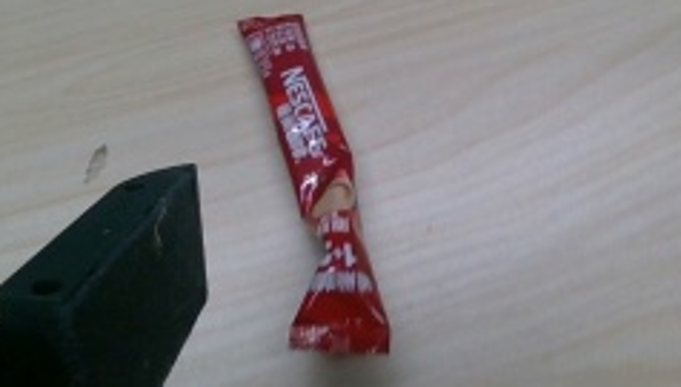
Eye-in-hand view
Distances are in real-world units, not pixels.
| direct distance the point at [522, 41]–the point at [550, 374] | 0.132 m. |
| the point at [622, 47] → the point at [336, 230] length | 0.143 m. |
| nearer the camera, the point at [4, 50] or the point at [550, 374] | The point at [550, 374]. |
